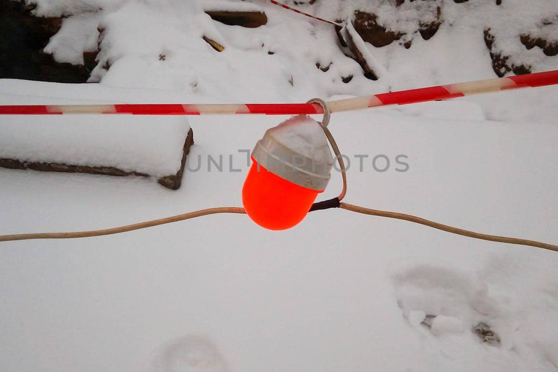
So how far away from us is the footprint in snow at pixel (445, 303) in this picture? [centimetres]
98.7
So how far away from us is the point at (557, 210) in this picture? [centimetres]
123.1
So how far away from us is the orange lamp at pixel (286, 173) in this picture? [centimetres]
63.2
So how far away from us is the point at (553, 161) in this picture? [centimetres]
141.3
